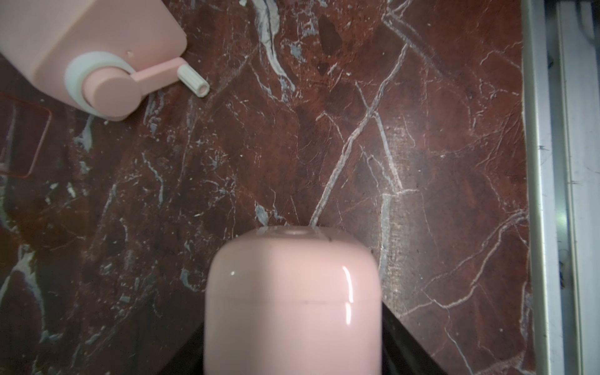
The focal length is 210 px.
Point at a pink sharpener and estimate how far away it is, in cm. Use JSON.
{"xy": [292, 308], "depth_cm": 5.8}
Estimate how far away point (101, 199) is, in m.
0.148
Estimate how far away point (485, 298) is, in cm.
12.9
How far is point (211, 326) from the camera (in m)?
0.063
